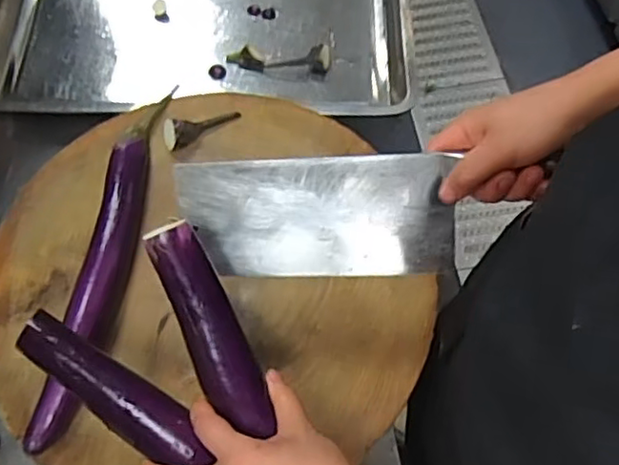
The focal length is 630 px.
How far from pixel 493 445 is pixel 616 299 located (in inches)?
3.43

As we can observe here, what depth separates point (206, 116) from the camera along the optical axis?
29.75 inches

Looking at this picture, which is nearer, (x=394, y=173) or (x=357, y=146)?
(x=394, y=173)

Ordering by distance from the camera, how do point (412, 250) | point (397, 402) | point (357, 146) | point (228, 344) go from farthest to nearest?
point (357, 146)
point (397, 402)
point (412, 250)
point (228, 344)

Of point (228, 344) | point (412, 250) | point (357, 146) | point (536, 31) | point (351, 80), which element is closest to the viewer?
point (228, 344)

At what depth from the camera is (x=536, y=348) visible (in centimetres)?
27.0

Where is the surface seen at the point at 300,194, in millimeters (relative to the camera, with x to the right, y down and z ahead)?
(-7, -31, 518)

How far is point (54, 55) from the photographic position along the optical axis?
2.960ft

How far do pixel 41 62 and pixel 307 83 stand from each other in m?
0.374

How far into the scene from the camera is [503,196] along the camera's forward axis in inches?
19.39

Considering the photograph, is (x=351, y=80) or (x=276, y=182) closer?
(x=276, y=182)

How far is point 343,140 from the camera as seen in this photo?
2.413ft

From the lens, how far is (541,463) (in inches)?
9.96

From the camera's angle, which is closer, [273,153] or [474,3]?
[273,153]

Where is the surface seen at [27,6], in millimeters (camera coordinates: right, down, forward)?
(-446, -357, 1009)

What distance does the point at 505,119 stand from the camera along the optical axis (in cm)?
46.9

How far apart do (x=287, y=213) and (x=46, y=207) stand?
1.066ft

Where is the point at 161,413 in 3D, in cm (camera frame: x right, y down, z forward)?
(-11.4, 13.9, 48.0)

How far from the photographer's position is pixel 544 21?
198.8cm

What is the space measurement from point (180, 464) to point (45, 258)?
1.031 ft

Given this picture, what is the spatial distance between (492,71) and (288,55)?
4.087 feet

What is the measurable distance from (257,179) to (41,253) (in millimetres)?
300

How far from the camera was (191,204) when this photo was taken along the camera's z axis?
52.7cm
